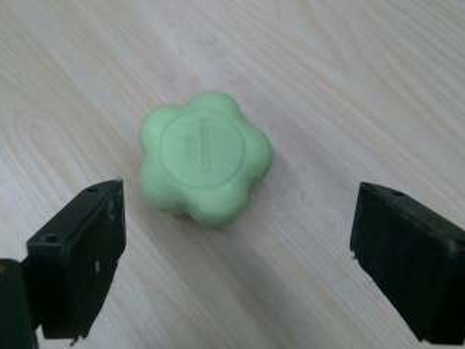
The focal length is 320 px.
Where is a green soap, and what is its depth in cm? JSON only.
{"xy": [207, 149], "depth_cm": 14.2}
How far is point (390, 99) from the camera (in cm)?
19.1
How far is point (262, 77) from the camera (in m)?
0.192
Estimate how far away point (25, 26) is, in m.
0.197
